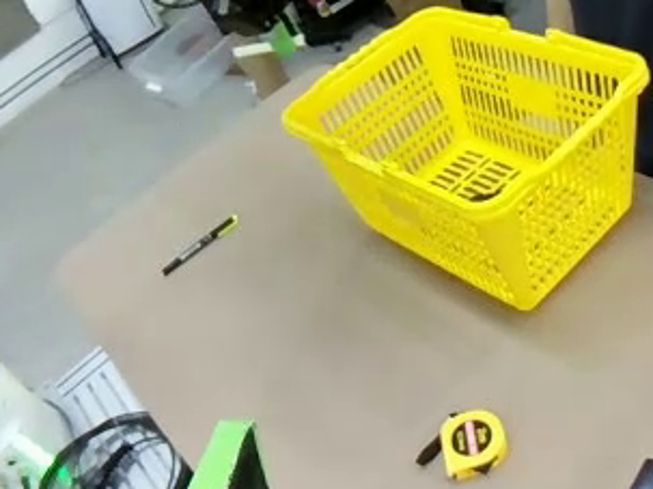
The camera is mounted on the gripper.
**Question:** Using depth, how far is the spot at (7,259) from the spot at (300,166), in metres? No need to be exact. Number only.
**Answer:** 2.44

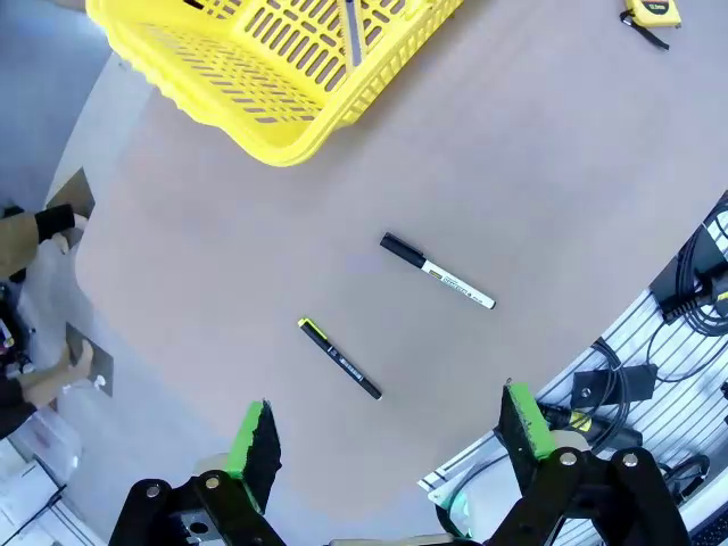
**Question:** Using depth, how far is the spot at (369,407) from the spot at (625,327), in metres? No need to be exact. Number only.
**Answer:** 0.40

